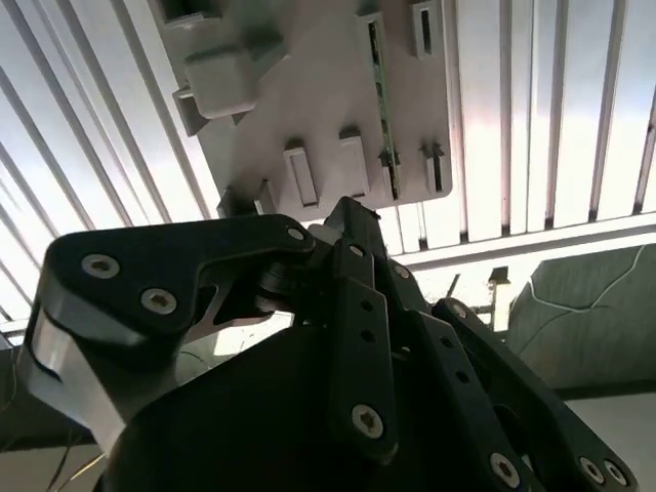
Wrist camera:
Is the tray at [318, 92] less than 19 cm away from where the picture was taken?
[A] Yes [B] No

B

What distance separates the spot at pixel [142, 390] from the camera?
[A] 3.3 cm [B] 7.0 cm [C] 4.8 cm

B

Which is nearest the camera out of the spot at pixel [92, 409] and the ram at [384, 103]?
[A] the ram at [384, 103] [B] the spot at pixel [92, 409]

B

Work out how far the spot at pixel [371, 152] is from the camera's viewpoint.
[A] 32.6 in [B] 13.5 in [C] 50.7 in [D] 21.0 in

B

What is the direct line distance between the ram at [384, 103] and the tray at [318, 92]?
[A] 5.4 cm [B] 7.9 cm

A

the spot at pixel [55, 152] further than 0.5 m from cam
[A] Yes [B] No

B

